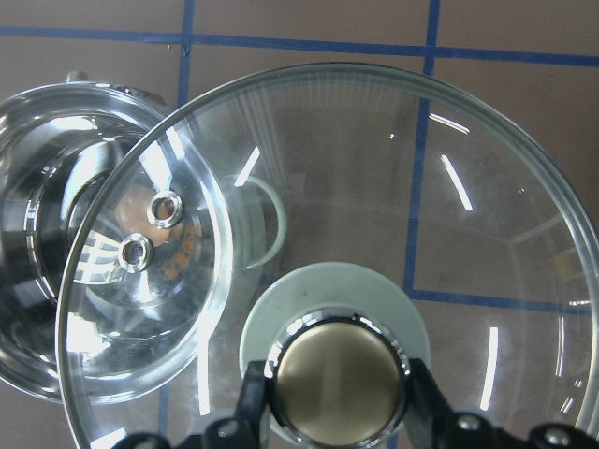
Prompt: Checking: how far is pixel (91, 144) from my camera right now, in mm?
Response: 376 millimeters

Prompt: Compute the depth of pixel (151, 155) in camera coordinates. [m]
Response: 0.203 meters

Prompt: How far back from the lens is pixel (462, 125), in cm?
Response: 20.7 centimeters

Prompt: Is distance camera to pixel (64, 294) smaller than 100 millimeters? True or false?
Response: false

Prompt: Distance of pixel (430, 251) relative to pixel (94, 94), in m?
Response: 0.322 meters

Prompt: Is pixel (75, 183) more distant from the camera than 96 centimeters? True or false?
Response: false

